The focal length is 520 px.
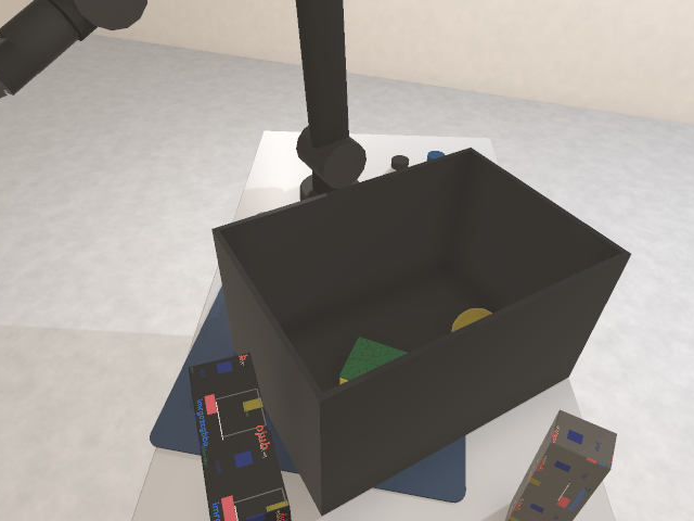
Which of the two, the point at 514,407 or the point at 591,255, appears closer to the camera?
the point at 591,255

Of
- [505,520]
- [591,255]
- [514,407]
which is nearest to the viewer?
[505,520]

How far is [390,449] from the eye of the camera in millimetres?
559

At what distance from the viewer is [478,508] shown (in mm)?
587

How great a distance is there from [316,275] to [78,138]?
2350 mm

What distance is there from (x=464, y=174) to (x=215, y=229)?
1.215 feet

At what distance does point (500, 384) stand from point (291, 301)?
11.51 inches

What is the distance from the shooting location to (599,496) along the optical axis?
60.3cm

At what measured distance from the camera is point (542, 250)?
2.219 ft

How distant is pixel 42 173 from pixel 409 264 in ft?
7.07

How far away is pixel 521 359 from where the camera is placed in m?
0.59

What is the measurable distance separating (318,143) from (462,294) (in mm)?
351

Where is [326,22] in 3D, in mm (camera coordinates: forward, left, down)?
(758, 30, -345)

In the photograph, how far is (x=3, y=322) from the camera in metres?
1.66

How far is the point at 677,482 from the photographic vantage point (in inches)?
52.74

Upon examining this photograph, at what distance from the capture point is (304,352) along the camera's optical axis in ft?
2.41

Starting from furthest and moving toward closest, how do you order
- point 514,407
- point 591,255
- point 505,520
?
point 514,407, point 591,255, point 505,520

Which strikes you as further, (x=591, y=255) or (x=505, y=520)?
(x=591, y=255)

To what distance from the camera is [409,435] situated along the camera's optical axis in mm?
561

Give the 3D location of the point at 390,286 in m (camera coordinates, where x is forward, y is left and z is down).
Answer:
(0.828, -0.068, 0.040)

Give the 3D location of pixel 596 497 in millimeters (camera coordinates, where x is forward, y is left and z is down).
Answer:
(601, -281, 267)

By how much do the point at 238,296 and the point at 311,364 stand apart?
18.5 cm
